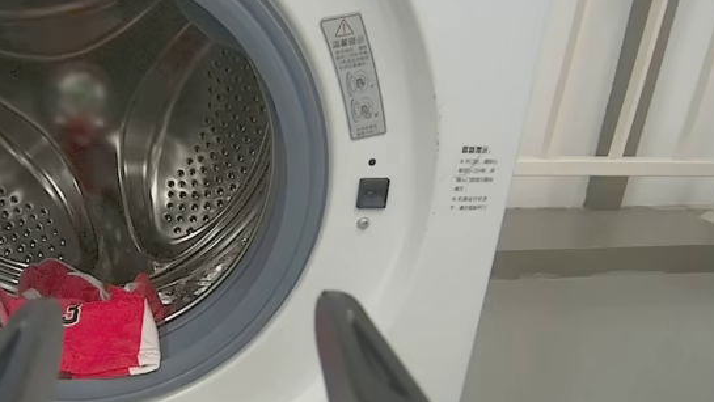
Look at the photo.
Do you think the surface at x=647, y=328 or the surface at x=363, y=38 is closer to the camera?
The surface at x=363, y=38.
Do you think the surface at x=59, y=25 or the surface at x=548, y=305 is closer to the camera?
The surface at x=59, y=25.
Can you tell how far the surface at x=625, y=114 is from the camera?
1.7 meters.
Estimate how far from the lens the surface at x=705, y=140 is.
1.9 meters.
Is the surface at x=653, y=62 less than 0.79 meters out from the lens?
Nope.
